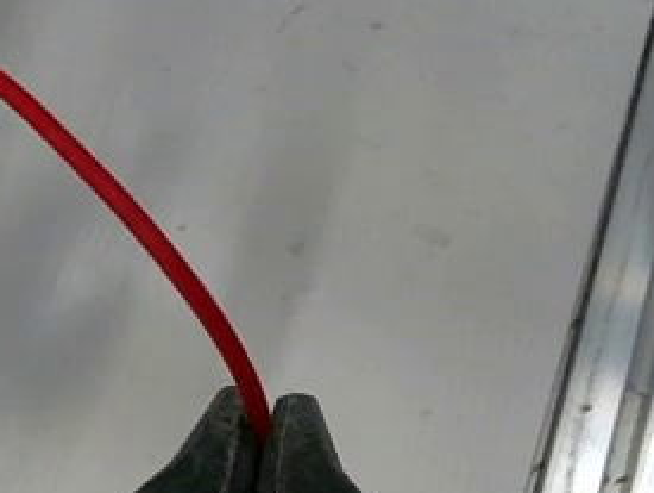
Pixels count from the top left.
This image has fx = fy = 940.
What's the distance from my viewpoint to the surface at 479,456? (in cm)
Approx. 32.7 centimetres.
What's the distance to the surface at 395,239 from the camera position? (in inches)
Approx. 14.1 inches.
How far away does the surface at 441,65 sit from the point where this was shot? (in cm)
Approx. 38.1 centimetres.
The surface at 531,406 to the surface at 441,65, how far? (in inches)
Approx. 5.6 inches.
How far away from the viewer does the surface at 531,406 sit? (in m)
Approx. 0.330 metres.
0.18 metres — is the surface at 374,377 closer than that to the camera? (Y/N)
N.
